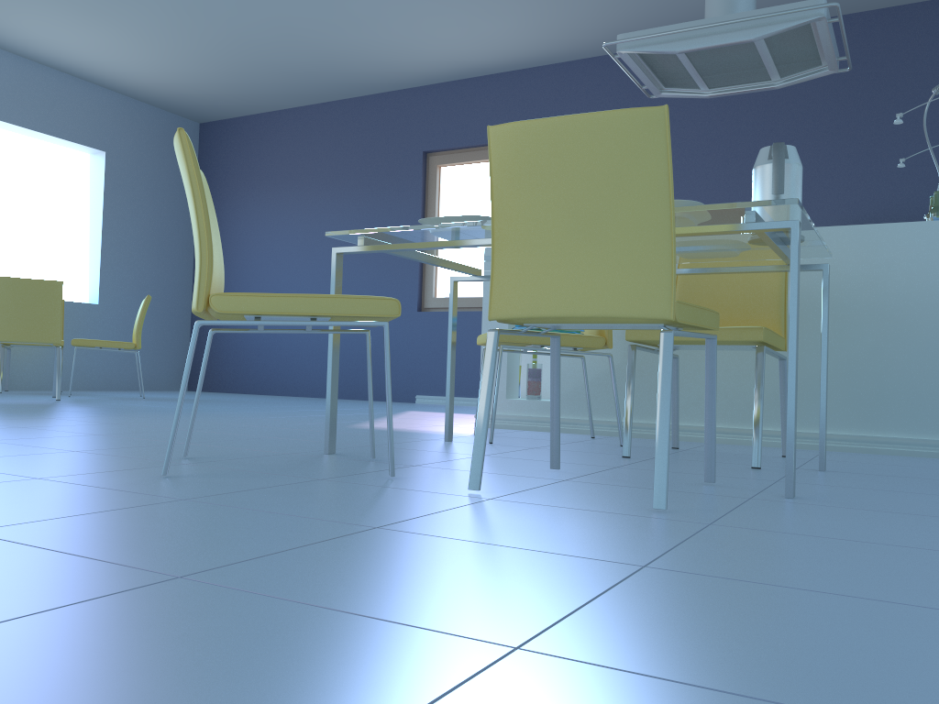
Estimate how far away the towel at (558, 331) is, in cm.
289.9
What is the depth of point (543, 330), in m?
2.88
